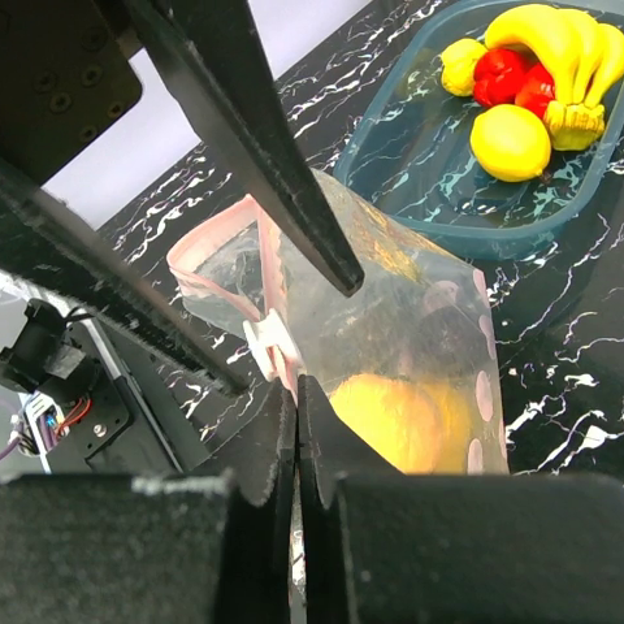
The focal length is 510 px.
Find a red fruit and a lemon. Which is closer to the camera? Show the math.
Red fruit: at (503, 76), depth ≈ 54.7 cm
Lemon: at (510, 141), depth ≈ 49.0 cm
Depths: 49.0 < 54.7
Closer to the camera: lemon
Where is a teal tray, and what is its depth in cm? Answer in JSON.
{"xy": [402, 169], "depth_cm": 61.1}
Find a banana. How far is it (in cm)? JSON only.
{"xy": [564, 52], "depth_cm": 47.4}
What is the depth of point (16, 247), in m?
0.088
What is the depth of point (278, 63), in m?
0.831
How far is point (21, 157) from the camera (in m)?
0.122
